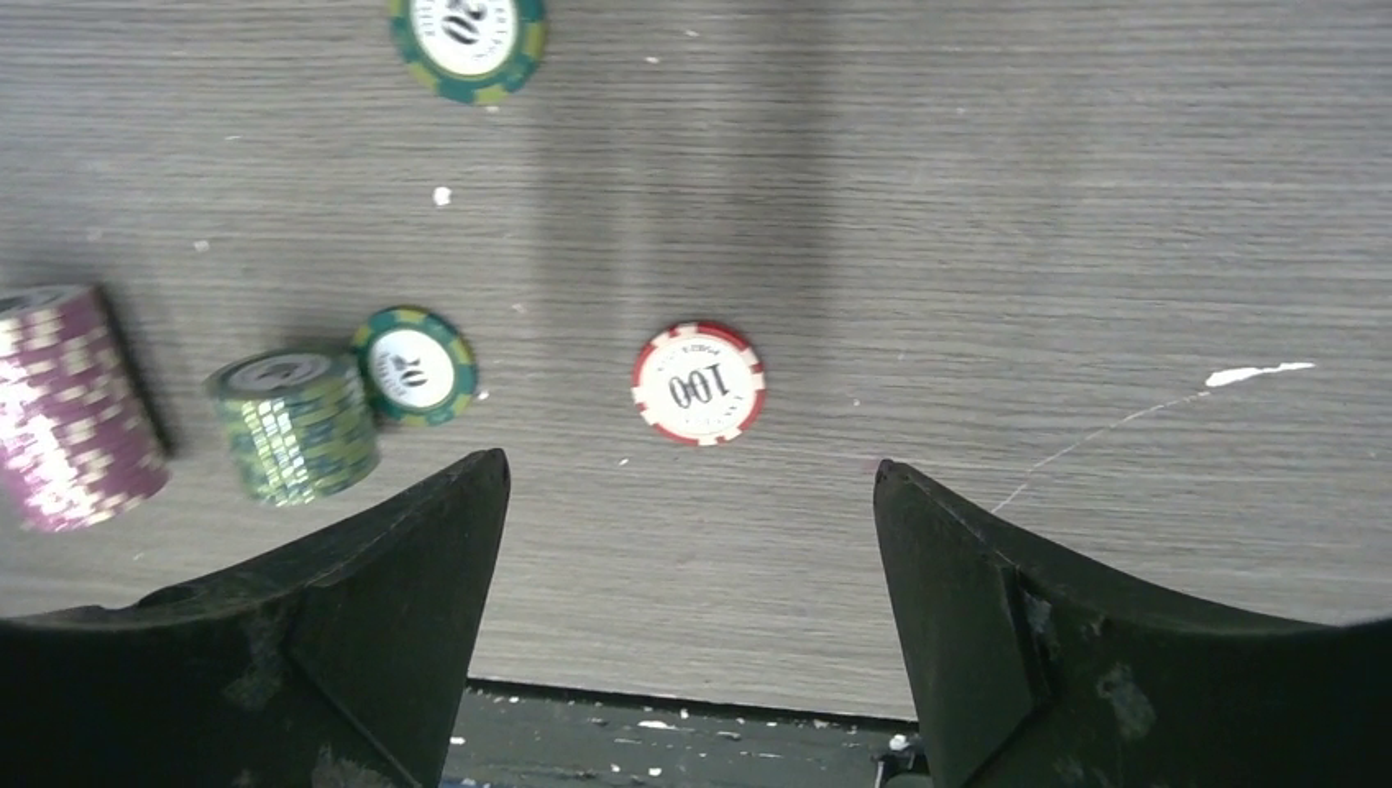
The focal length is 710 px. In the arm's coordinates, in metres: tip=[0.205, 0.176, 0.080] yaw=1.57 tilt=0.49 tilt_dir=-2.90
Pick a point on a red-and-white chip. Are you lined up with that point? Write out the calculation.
Red-and-white chip: pixel (698, 368)
Going straight down, the gripper lands at: (719, 364)
Offset right in the picture ≈ -0.006 m
Offset up in the picture ≈ -0.002 m
Picture right, in the arm's axes = (cos(yaw), sin(yaw)) = (cos(1.57), sin(1.57)) = (0.001, 1.000)
Picture up, in the arm's axes = (-sin(yaw), cos(yaw)) = (-1.000, 0.001)
Move = offset right × picture right + offset up × picture up = -0.006 × (0.001, 1.000) + (-0.002) × (-1.000, 0.001) = (0.002, -0.006) m
Goal = tip + move = (0.205, 0.176) + (0.002, -0.006) = (0.207, 0.170) m
Length of the move = √(0.002² + (-0.006)²) = 0.006 m
Lined up (within 0.02 m)? 0.006 < 0.02, so yes
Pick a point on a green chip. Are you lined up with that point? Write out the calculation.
Green chip: pixel (471, 41)
Going straight down, the gripper lands at: (719, 364)
Offset right in the picture ≈ -0.064 m
Offset up in the picture ≈ 0.086 m
Picture right, in the arm's axes = (cos(yaw), sin(yaw)) = (cos(1.57), sin(1.57)) = (0.001, 1.000)
Picture up, in the arm's axes = (-sin(yaw), cos(yaw)) = (-1.000, 0.001)
Move = offset right × picture right + offset up × picture up = -0.064 × (0.001, 1.000) + 0.086 × (-1.000, 0.001) = (-0.086, -0.064) m
Goal = tip + move = (0.205, 0.176) + (-0.086, -0.064) = (0.119, 0.112) m
Length of the move = √((-0.086)² + (-0.064)²) = 0.107 m
Lined up (within 0.02 m)? 0.107 ≥ 0.02, so no
